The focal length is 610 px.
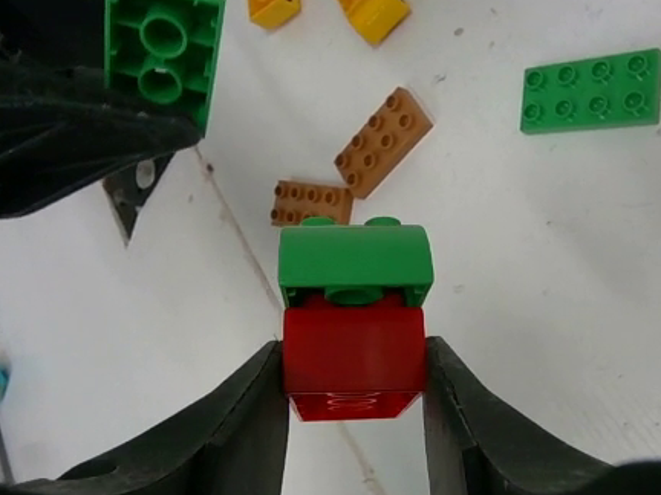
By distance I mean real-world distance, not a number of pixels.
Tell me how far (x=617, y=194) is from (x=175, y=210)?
36.1cm

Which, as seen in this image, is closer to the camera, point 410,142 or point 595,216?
point 595,216

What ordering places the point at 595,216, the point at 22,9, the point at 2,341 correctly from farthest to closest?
the point at 2,341 > the point at 595,216 > the point at 22,9

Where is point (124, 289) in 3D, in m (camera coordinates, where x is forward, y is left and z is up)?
(0.564, 0.186, -0.039)

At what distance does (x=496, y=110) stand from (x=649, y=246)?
0.107m

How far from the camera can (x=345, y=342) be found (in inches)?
5.21

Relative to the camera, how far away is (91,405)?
0.591 m

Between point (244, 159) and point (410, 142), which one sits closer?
point (410, 142)

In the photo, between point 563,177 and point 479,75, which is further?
point 479,75

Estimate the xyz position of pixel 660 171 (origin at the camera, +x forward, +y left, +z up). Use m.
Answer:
(0.254, -0.144, 0.033)

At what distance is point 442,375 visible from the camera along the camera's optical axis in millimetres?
112

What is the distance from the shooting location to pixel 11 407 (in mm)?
728

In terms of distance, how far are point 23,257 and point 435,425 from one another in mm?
733

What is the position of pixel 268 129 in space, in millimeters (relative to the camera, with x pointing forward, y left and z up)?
(445, 44, 85)

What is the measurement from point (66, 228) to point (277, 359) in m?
0.597

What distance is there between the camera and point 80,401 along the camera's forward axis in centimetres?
60.7

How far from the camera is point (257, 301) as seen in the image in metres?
0.432

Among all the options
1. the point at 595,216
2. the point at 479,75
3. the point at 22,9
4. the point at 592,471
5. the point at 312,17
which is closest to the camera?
the point at 592,471

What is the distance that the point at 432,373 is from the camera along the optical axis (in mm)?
118

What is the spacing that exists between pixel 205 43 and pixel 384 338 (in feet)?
0.352

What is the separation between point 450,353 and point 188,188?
1.345 ft

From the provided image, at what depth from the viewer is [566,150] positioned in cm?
28.5

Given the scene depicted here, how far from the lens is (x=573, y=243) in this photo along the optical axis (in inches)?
10.96
